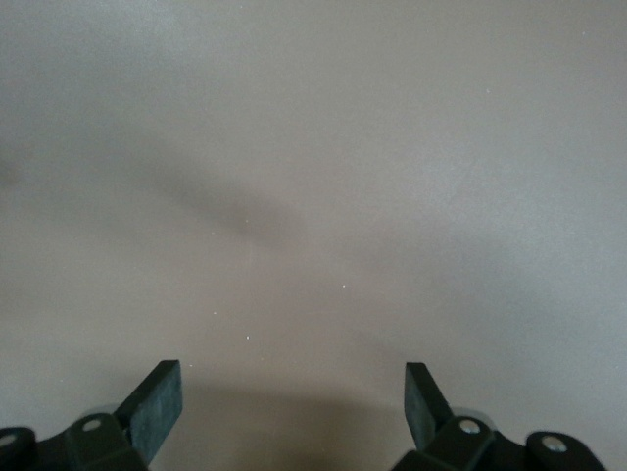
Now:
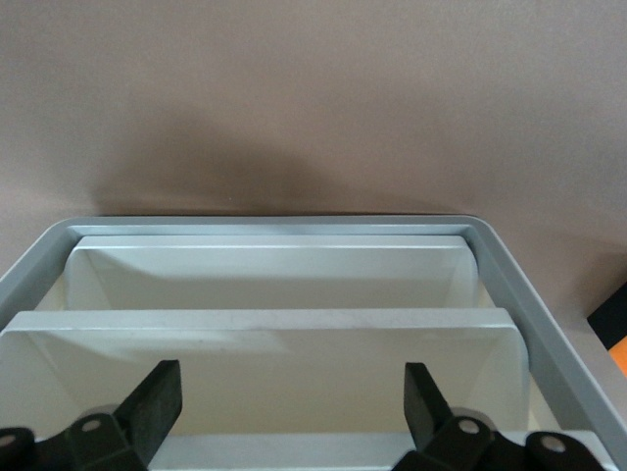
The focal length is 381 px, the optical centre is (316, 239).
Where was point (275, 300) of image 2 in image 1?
out of view
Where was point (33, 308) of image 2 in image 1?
out of view
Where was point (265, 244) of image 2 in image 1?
out of view
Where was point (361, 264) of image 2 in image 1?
out of view
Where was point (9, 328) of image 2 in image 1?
out of view
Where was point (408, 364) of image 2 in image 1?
on the gripper
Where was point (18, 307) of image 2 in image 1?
out of view
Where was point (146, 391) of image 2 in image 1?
on the gripper
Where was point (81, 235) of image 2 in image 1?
out of view
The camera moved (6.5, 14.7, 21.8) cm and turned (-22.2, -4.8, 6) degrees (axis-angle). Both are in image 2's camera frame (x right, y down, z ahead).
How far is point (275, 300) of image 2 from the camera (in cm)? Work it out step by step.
Same point in image 1: out of view, so can't triangulate
Depth by eye ≈ 26.9 cm
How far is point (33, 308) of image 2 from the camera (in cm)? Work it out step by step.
Same point in image 1: out of view, so can't triangulate
Depth by eye ≈ 20.4 cm
